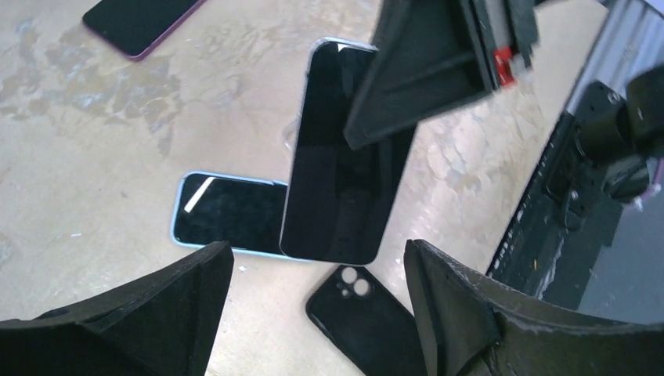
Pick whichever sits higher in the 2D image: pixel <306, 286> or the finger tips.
the finger tips

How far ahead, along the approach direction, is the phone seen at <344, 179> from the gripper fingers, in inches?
around 2.6 inches

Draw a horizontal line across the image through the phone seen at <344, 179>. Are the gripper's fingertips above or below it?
below

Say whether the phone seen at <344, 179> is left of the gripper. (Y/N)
N

